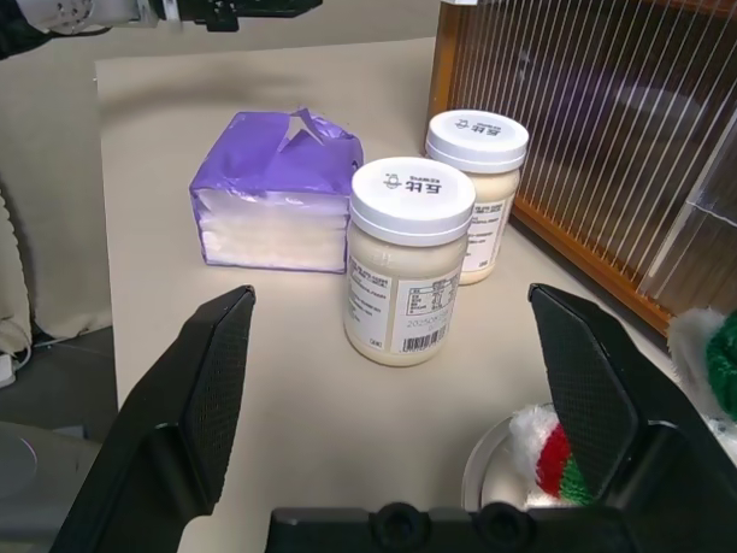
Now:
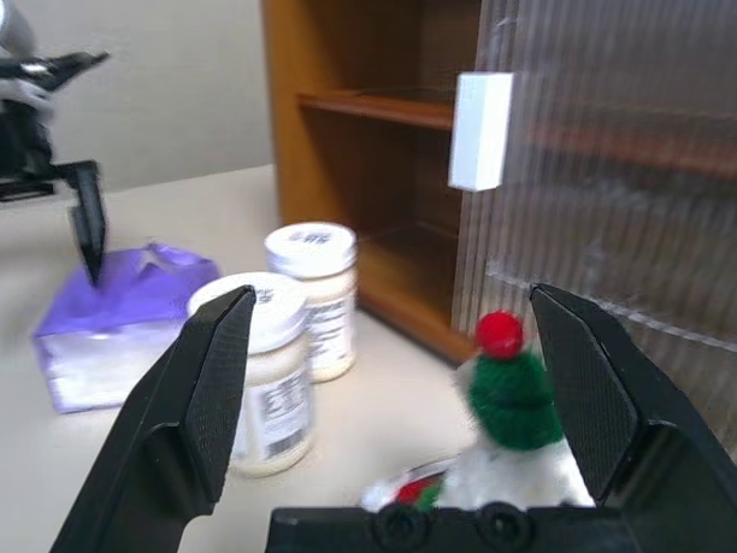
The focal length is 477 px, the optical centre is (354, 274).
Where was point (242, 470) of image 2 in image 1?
[377, 357]
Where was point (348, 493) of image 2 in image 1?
[476, 403]
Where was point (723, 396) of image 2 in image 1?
out of view
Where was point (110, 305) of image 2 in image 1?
[259, 168]
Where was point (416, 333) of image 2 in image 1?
[566, 252]
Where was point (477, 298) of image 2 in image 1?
[662, 228]
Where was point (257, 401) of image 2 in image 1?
[405, 295]
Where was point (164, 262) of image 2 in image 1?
[314, 131]
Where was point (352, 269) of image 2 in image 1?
[517, 171]
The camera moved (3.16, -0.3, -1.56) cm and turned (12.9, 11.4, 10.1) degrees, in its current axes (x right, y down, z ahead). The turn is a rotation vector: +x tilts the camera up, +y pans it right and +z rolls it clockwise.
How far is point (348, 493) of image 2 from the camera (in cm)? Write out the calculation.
In image 1: (476, 403)
Lens distortion: small
Corrected for the turn = (476, 403) rotated by (-12.9, -11.4, -10.1) degrees = (416, 503)
Parallax in x = 416 - 348 = 68 px
Pixels from centre = 416 - 354 = 62 px
Depth = (focal length × move right - pixels from centre × move ahead) / parallax = (477 × 3.16 - 62 × (-1.56)) / 68 = (1507.32 - (-96.72)) / 68 = 1604.04 / 68 = 23.6 cm
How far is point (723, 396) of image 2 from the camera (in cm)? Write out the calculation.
In image 1: out of view, so can't triangulate
Estimated depth ≈ 20.0 cm
